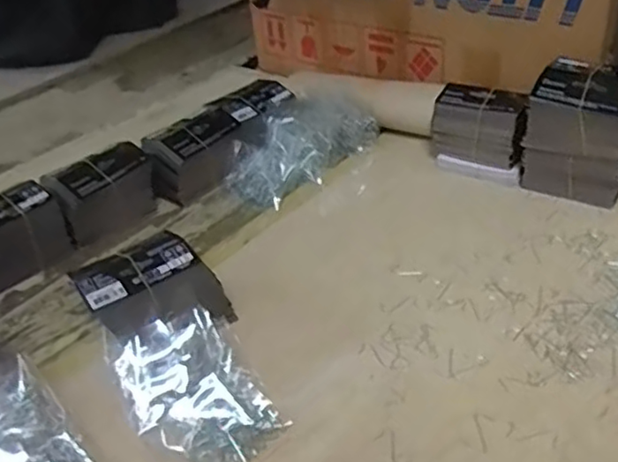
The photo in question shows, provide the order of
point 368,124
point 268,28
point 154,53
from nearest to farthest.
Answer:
1. point 368,124
2. point 268,28
3. point 154,53

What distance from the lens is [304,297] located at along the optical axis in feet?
1.958

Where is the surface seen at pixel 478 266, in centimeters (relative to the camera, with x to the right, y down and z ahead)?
(16.3, 3.4, 61.7)

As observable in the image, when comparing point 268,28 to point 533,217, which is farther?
point 268,28

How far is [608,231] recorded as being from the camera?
0.648 m

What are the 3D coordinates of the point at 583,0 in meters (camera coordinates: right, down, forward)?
(0.305, -0.257, 0.716)

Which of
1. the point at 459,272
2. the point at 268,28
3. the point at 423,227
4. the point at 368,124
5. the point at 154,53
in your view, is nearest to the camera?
the point at 459,272

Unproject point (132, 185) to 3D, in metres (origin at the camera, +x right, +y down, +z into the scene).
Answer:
(-0.191, -0.049, 0.698)

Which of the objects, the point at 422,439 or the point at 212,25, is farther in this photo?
the point at 212,25

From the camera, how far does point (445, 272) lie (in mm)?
612

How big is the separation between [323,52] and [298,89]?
0.588 ft

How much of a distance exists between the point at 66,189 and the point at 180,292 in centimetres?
21.8

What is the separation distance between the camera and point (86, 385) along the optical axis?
1.738 ft

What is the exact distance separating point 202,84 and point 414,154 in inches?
17.51

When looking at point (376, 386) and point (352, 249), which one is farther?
point (352, 249)

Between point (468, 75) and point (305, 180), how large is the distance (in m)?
0.270

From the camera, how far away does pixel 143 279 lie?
1.762 ft

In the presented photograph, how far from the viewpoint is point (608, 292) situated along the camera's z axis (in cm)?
57.5

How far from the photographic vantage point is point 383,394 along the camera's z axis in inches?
19.75

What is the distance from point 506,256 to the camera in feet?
2.055

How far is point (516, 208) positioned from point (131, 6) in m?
0.864

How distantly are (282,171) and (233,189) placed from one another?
63 millimetres

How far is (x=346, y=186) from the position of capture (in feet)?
2.523
